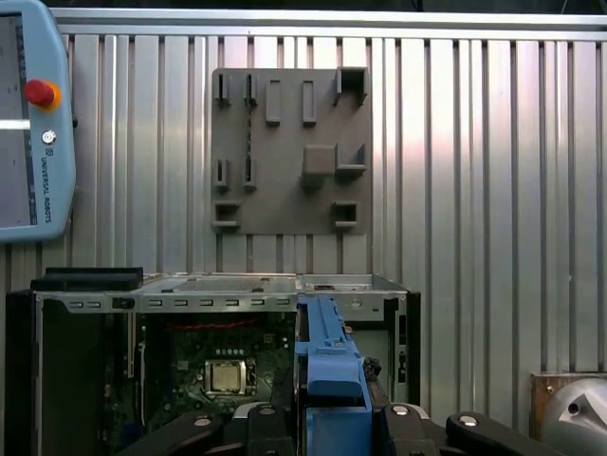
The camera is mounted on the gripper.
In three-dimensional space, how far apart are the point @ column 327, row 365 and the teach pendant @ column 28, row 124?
507 millimeters.

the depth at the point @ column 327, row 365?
127 millimeters.

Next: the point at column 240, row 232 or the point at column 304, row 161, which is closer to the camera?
The point at column 304, row 161.

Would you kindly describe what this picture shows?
The picture shows a robot gripper's view of an opened desktop computer with its circuit board exposed, resting on a ribbed metal work surface with a grey moulded plate above it and a Universal Robots teach pendant at the upper left.

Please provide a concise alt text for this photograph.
An open computer case with a blue plastic part lies on a ribbed metal surface, near a grey fixture plate and a robot teach pendant.

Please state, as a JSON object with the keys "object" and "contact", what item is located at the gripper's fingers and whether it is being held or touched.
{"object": "blue plastic part", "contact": "unclear"}

